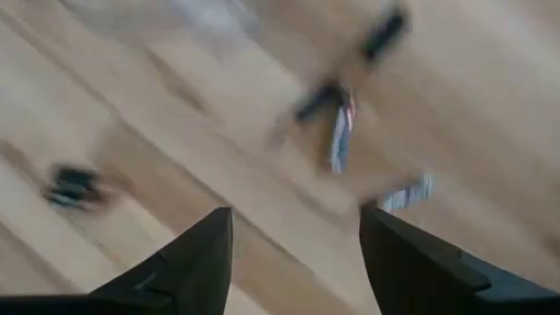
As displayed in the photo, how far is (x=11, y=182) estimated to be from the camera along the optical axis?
10.00 inches

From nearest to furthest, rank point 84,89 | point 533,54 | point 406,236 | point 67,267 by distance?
point 406,236 → point 533,54 → point 84,89 → point 67,267

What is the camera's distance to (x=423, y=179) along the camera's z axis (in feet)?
0.720

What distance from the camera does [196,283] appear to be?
0.219ft

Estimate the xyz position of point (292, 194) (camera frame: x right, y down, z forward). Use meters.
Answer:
(0.008, 0.024, 0.230)

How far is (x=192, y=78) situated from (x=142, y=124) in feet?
0.153

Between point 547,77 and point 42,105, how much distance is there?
1.036ft

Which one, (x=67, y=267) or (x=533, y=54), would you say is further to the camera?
(x=67, y=267)

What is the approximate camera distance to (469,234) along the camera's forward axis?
22.2 cm

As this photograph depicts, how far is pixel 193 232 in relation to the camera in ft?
0.281

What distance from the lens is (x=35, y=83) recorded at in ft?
0.782

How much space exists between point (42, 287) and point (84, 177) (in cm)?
10.1

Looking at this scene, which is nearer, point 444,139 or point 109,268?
point 444,139

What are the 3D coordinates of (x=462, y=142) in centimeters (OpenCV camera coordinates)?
(10.7, -0.9, 21.3)

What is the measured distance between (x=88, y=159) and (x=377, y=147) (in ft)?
0.636

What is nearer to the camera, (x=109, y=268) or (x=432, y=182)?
(x=432, y=182)

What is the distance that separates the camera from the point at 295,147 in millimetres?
225

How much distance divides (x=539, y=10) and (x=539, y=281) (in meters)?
0.158

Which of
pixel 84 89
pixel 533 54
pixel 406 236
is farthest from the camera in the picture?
pixel 84 89

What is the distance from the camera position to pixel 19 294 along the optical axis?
0.887ft

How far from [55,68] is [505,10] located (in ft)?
0.912

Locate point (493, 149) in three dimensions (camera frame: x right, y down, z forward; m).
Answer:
(0.124, -0.004, 0.212)

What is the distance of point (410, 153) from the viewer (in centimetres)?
21.8
